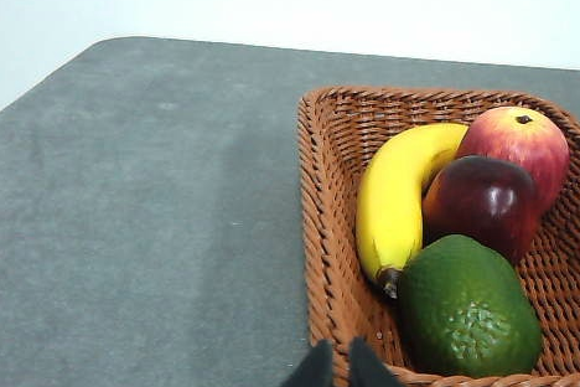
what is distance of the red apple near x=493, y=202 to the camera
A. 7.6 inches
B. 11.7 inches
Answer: B
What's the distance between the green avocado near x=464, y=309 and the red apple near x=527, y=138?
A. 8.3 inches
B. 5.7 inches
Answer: B
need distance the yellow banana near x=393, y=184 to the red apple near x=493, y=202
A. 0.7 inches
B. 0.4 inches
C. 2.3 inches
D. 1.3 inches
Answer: C
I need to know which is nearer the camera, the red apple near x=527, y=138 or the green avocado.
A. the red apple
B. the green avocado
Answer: B
